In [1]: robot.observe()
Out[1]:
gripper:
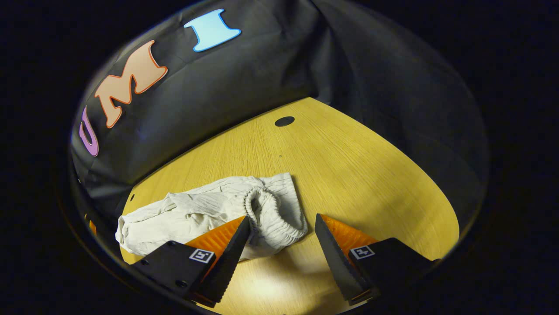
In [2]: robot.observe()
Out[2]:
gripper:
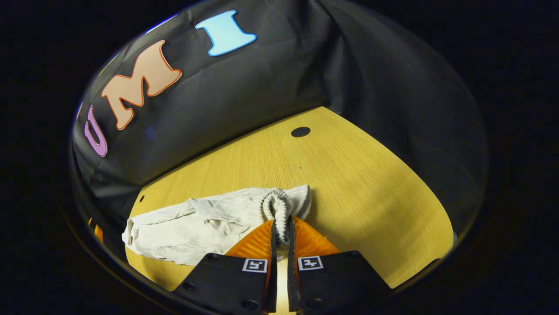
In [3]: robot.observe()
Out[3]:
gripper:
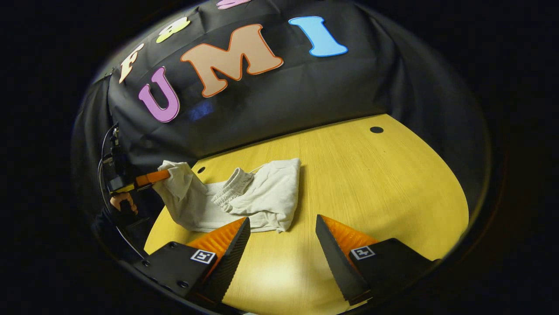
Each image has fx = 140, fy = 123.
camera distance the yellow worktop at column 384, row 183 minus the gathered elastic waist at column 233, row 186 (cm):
-9
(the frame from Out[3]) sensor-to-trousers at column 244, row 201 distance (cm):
34
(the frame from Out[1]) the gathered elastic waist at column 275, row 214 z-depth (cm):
14
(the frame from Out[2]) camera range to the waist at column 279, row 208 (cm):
15
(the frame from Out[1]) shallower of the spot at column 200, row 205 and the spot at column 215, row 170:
spot at column 200, row 205
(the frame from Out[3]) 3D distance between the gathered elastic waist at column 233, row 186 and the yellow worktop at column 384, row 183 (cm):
40
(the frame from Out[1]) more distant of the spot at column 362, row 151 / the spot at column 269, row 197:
spot at column 362, row 151
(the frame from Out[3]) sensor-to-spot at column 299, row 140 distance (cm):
57
